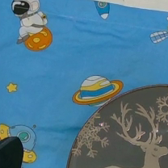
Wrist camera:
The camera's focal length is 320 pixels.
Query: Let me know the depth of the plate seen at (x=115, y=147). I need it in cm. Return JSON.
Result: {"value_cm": 34.8}
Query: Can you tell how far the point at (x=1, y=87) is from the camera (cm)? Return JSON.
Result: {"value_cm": 39.4}
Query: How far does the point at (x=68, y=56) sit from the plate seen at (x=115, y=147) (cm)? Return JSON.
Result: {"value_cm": 12.5}
